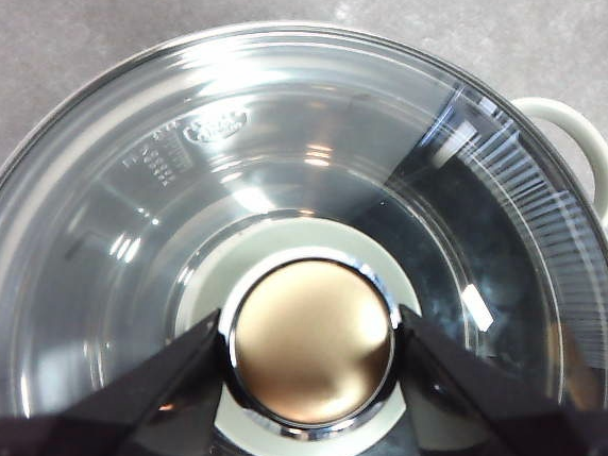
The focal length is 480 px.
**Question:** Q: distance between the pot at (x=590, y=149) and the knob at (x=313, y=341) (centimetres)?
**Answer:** It comes to 17.2 cm.

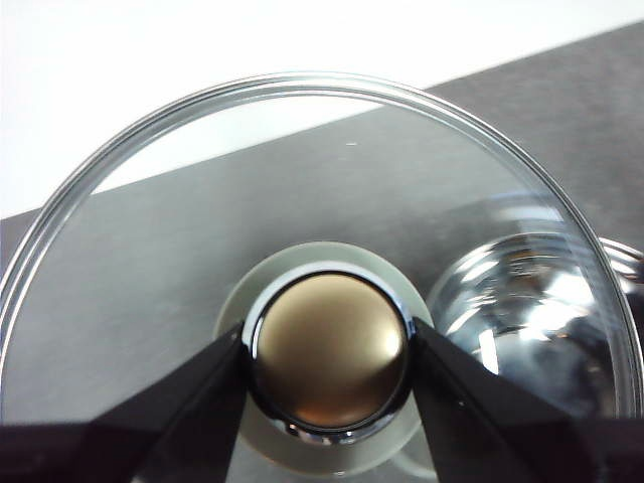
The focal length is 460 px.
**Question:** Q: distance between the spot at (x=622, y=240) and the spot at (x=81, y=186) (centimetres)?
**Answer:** It comes to 58.3 cm.

